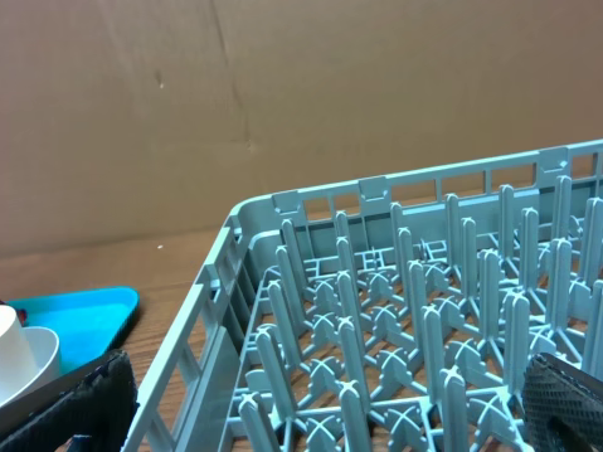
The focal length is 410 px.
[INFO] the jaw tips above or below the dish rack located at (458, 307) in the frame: Below.
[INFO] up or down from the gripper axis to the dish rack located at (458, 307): Down.
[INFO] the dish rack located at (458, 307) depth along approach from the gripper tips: 23.2 cm.
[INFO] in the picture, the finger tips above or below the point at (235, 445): Above.
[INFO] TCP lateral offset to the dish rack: 11.7 cm right.
